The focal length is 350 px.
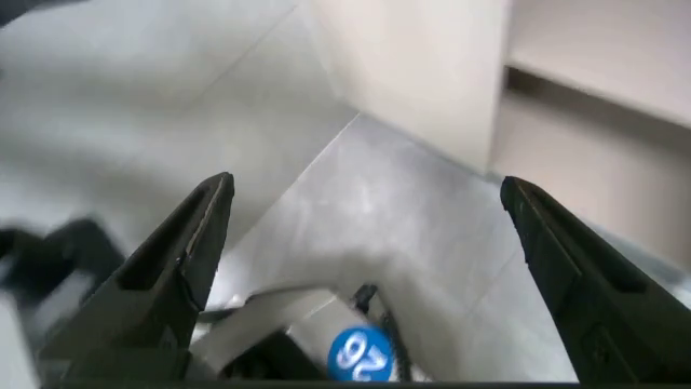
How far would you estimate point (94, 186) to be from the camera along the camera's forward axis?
2.132 feet

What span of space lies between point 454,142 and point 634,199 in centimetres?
34.5

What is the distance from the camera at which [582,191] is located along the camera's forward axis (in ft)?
2.214

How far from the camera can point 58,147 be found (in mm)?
576

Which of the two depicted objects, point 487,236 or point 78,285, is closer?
point 78,285

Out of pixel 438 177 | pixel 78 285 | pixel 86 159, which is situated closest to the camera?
pixel 78 285

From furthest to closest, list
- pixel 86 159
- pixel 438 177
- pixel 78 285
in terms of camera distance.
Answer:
pixel 438 177 → pixel 86 159 → pixel 78 285

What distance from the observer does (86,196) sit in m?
0.652

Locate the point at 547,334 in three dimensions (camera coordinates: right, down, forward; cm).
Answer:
(39.3, 26.8, 65.6)

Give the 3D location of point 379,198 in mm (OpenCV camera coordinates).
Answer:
(95, 12, 885)

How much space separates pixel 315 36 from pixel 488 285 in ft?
2.143

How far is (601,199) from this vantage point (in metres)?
0.659

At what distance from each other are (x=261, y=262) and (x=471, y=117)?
2.114ft

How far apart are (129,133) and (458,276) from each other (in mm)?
710

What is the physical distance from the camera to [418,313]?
2.463ft

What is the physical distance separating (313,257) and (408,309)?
0.888 feet

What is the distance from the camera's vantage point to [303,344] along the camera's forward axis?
55.2cm

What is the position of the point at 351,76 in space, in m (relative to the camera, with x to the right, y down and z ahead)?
(0.022, -0.273, 0.810)

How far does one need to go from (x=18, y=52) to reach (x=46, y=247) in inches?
11.26

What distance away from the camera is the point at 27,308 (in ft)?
1.352

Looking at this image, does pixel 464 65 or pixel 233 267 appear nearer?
pixel 464 65

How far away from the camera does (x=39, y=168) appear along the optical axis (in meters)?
0.577
